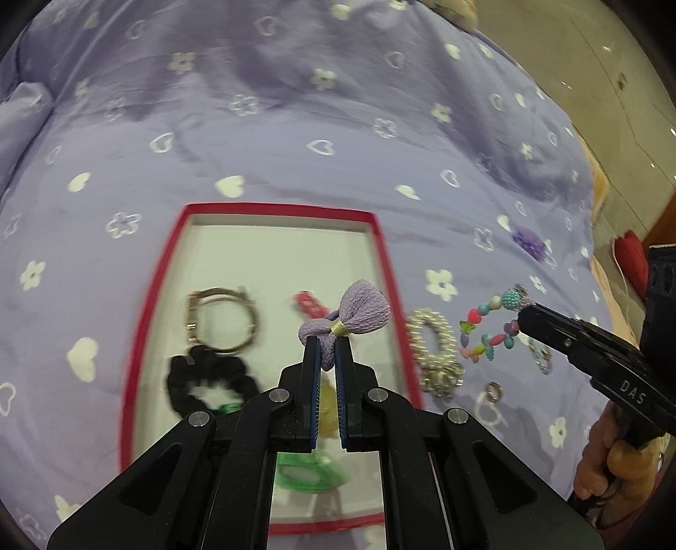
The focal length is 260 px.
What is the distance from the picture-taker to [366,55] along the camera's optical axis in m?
0.337

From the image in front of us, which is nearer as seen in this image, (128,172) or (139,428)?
(139,428)

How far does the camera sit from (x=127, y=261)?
8.10 inches

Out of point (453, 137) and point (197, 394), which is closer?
point (197, 394)

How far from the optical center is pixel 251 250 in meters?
0.258

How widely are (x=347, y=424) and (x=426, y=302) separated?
0.219 metres

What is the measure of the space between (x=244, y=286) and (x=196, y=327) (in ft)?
0.204

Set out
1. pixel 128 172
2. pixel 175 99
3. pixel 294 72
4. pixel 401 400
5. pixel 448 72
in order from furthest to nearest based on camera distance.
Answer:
1. pixel 448 72
2. pixel 294 72
3. pixel 175 99
4. pixel 128 172
5. pixel 401 400

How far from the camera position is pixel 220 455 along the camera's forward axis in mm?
62

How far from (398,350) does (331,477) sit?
115 millimetres

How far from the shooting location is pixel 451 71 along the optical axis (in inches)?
13.81

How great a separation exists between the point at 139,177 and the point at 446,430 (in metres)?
0.390

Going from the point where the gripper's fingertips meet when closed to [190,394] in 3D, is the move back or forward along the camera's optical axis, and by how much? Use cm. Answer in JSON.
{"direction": "forward", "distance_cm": 2.4}

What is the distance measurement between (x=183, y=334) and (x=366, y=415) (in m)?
0.179

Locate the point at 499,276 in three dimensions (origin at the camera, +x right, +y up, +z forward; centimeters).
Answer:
(25.3, 0.3, 32.1)

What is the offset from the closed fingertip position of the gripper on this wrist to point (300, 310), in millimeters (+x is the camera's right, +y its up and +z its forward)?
(-22, 7, 98)

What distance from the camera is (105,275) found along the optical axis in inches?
7.46

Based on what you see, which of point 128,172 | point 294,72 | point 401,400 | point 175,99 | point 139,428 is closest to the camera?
point 401,400

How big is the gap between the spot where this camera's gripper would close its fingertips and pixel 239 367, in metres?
0.079

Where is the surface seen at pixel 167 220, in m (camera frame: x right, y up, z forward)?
(-0.177, 0.066, 0.248)

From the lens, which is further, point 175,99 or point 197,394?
point 175,99

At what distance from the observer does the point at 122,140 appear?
268 mm

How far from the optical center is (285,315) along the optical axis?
22.3cm

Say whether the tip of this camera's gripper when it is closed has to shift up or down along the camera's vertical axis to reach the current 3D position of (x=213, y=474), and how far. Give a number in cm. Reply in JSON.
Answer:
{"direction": "down", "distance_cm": 2.2}

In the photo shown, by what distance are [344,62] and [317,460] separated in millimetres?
537

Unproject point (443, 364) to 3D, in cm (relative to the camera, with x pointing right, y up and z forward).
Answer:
(10.8, -7.8, 21.4)

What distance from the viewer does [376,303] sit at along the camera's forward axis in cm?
12.5
